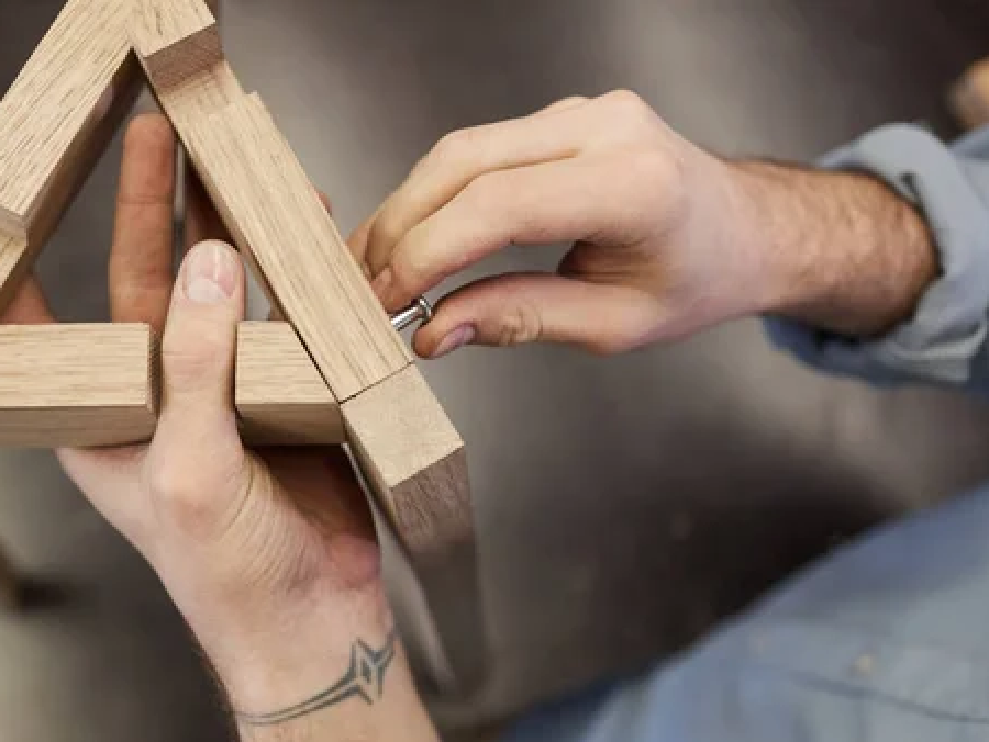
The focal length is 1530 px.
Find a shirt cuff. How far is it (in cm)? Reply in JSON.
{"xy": [946, 297], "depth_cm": 55.2}
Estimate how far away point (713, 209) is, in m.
0.495
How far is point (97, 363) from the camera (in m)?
0.439
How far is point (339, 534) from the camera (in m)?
0.523
